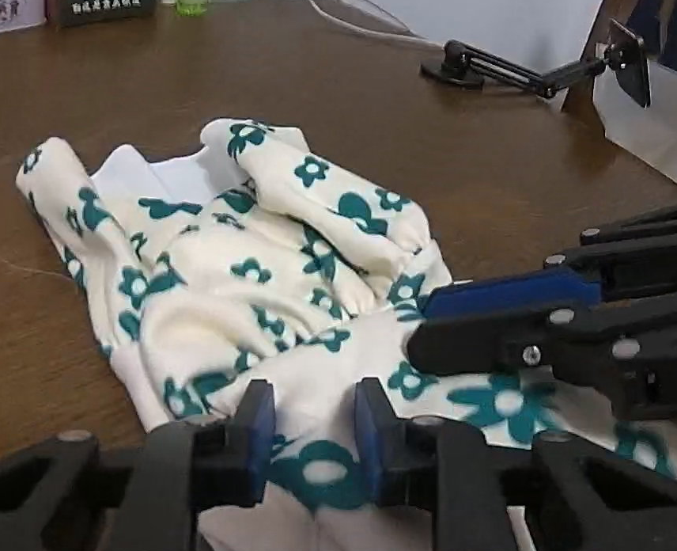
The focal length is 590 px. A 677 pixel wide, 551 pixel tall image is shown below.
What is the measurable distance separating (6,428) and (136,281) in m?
0.070

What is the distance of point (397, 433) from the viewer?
4.44 inches

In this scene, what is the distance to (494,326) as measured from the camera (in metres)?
0.157

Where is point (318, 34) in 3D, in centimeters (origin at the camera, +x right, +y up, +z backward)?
(-1.8, 23.2, -53.5)

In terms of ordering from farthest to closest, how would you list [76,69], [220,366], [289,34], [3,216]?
[289,34], [76,69], [3,216], [220,366]

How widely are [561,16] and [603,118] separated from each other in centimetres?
43.8

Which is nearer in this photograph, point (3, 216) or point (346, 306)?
point (346, 306)

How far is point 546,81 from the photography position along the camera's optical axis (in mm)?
506

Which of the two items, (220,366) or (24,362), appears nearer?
(220,366)

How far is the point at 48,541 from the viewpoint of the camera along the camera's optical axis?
0.065 meters

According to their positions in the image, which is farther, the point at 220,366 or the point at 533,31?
the point at 533,31

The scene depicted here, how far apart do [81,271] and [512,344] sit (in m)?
0.165

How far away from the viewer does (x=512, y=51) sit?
1007mm

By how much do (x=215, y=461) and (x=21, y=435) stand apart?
11.3 cm

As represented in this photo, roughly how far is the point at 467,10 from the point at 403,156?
0.654 m

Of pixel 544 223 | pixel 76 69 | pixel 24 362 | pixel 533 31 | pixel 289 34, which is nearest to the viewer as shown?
pixel 24 362

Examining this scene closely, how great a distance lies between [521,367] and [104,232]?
0.150 m

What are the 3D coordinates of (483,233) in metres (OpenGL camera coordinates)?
(0.078, 0.022, -0.309)

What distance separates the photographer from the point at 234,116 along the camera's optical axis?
371 millimetres

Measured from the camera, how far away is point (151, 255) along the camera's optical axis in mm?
205

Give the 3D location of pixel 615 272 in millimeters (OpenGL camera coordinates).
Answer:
(95, 0, -185)

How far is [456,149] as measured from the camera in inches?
15.13

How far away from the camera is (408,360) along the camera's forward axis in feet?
0.551
